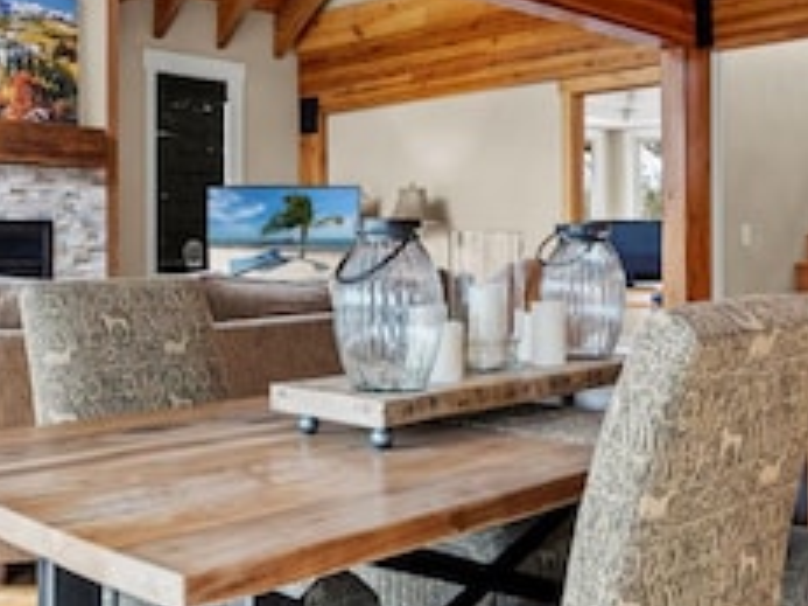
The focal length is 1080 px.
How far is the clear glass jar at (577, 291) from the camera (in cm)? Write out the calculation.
Endpoints: (582, 224), (582, 358)
Physical size ≈ 28.6 cm
Size in the image = 358 - 224 = 134 px
Distance = focal length · physical size / size in the image = 1080 · 28.6 / 134 = 230.5 cm
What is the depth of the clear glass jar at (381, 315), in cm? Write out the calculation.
Endpoints: (389, 217), (389, 393)
Physical size ≈ 27.9 cm
Size in the image = 393 - 217 = 176 px
Distance = focal length · physical size / size in the image = 1080 · 27.9 / 176 = 171.2 cm
